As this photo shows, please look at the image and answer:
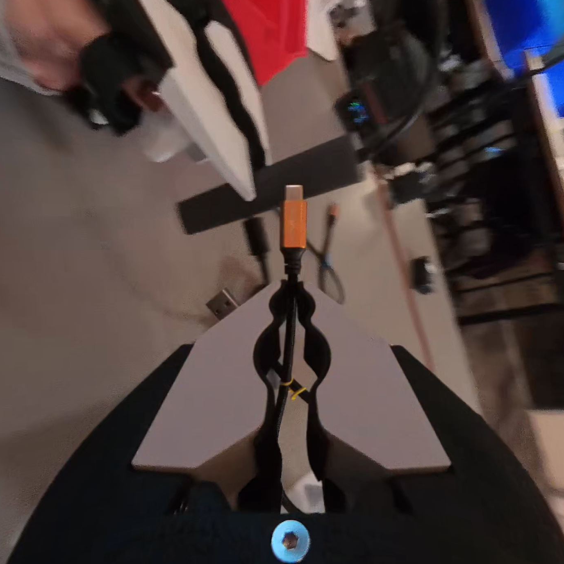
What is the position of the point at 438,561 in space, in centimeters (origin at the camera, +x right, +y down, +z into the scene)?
(2.3, 4.1, 4.3)

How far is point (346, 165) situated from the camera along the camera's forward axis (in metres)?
0.16

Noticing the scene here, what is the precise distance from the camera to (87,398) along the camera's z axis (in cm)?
21.4

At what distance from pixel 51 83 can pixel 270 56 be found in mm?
173

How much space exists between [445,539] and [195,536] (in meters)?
0.04

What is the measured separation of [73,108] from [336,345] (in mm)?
279

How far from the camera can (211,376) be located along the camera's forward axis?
0.277 feet

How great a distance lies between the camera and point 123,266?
254 millimetres

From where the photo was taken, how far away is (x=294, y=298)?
13.3 centimetres

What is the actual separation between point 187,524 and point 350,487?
0.04m

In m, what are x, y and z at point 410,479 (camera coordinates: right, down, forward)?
(0.024, 0.038, 0.058)

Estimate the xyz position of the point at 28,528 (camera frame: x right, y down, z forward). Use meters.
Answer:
(-0.043, 0.042, 0.054)

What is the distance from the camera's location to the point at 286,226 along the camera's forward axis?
0.470ft

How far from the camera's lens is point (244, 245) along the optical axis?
338 mm

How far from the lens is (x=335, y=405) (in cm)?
7.4

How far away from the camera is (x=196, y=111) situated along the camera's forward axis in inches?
6.48

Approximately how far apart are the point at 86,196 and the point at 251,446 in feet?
0.81
